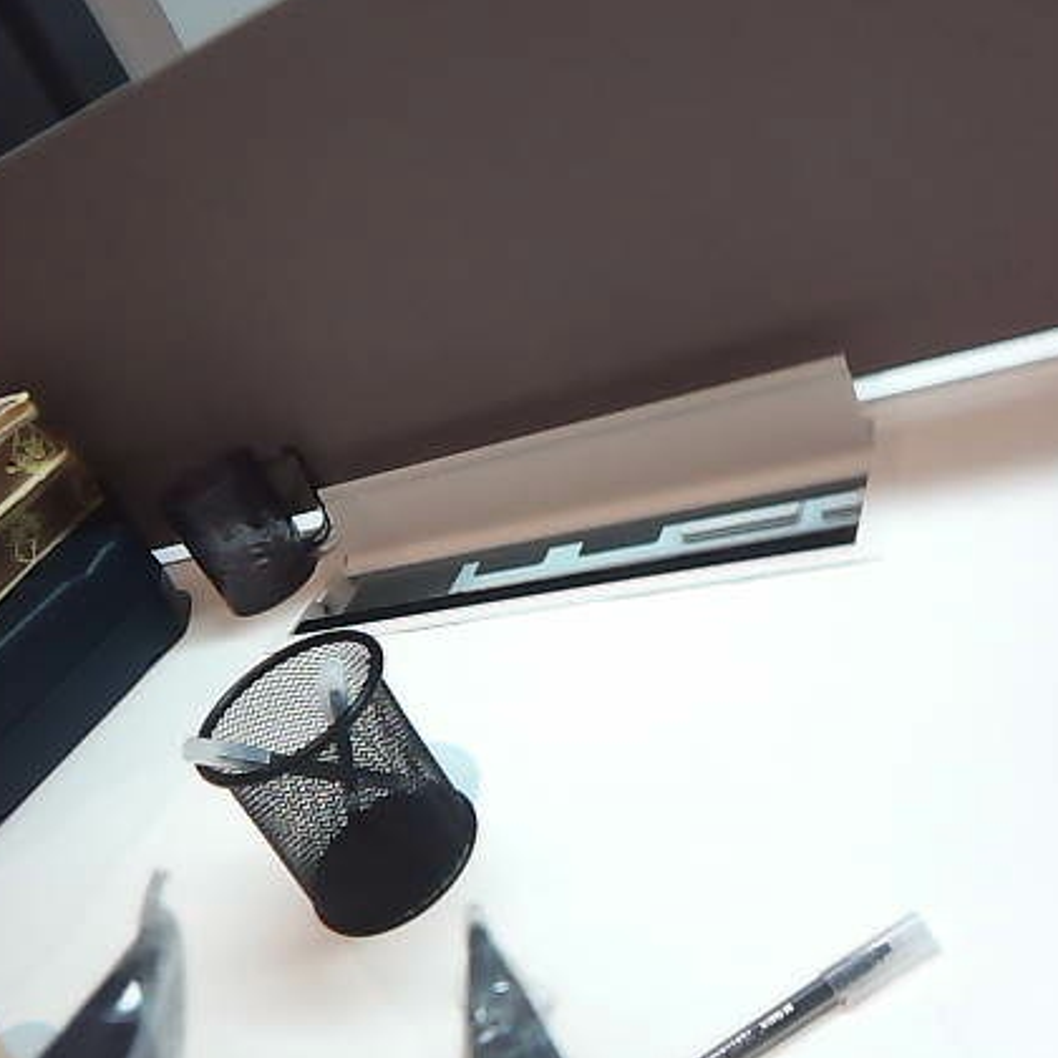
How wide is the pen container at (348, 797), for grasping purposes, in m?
Something like 0.076 meters.
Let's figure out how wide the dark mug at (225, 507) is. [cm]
About 9.7 centimeters.
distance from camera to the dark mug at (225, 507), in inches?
Close to 31.4 inches.
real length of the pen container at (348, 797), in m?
It comes to about 0.127 meters.
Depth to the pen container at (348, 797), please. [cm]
Looks like 46.7 centimeters.
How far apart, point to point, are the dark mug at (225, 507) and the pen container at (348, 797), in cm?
Estimated: 36.6 centimeters.
